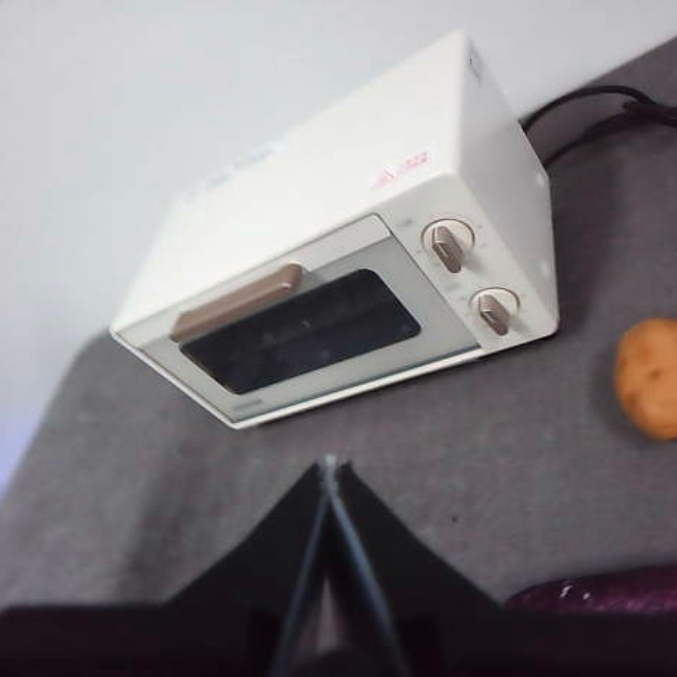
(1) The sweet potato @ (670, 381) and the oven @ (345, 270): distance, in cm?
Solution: 23.8
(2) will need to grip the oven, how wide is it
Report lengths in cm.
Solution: 25.6
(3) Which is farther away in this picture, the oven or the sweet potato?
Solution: oven
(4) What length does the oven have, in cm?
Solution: 41.3
